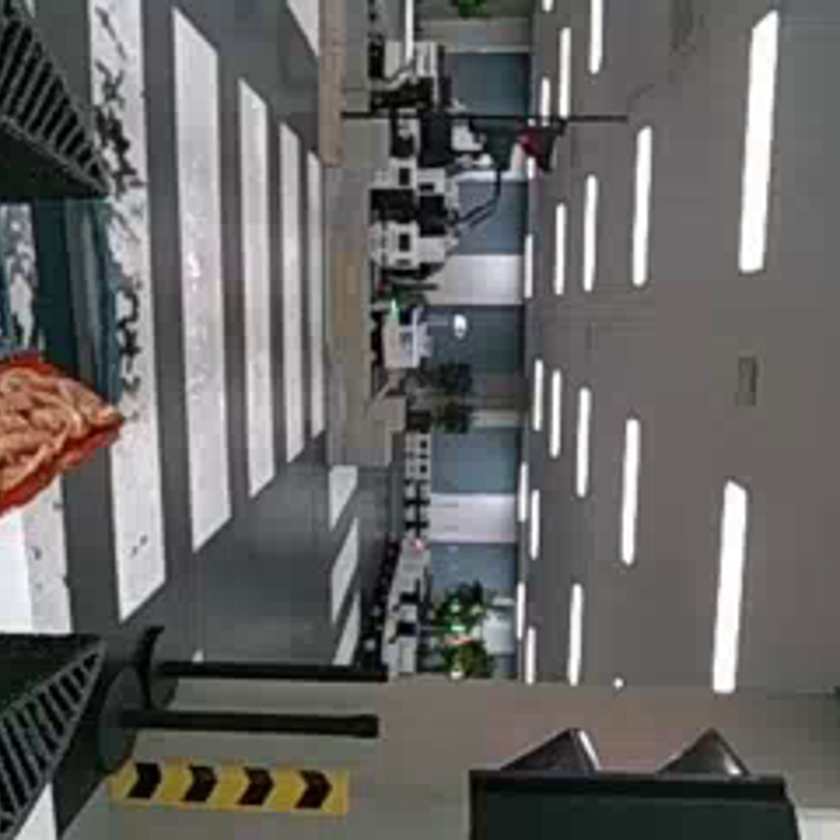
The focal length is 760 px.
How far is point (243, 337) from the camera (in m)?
4.042
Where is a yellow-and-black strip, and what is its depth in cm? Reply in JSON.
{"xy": [236, 789], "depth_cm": 245.1}
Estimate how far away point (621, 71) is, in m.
6.992
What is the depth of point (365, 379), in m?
7.962
